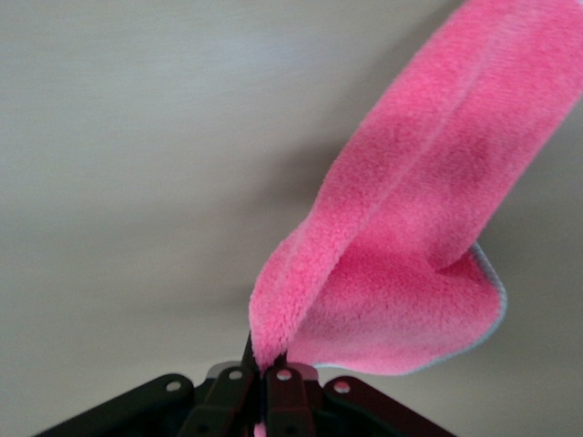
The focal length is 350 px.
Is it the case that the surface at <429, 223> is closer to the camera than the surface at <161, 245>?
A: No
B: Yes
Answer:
B
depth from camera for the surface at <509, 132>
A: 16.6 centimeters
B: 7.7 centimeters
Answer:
A
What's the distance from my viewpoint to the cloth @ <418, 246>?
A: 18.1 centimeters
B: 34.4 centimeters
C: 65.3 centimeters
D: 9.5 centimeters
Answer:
A
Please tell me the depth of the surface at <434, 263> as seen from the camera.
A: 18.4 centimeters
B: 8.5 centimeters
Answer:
A
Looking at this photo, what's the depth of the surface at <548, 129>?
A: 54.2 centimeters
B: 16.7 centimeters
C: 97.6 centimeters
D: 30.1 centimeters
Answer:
B
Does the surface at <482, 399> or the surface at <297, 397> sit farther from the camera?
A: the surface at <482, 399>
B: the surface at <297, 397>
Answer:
A
